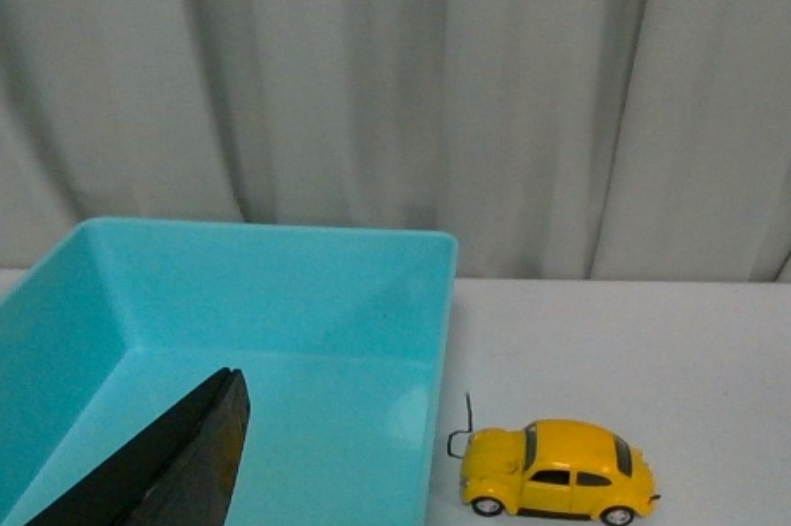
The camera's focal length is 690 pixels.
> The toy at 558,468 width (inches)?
2.1
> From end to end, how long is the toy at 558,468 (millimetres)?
104
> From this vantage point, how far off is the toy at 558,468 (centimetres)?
35.5
